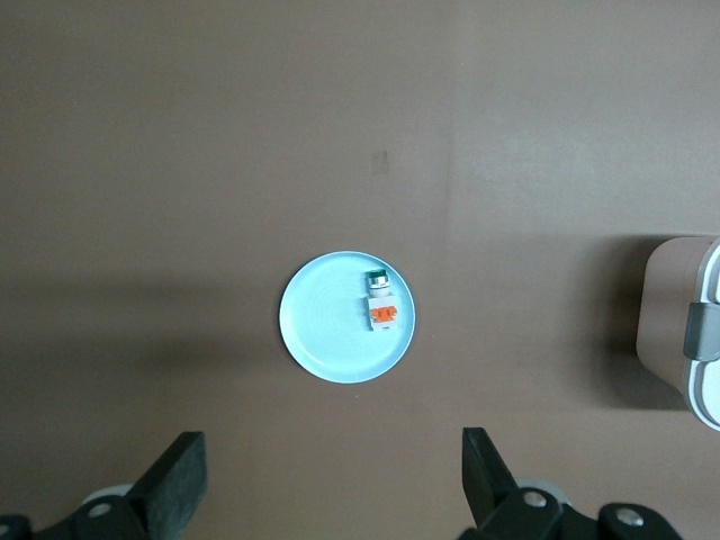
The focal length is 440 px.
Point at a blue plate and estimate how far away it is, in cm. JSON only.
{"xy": [329, 334], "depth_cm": 60.9}
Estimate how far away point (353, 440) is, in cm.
63.6
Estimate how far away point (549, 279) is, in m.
0.609
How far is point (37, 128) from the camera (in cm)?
56.8
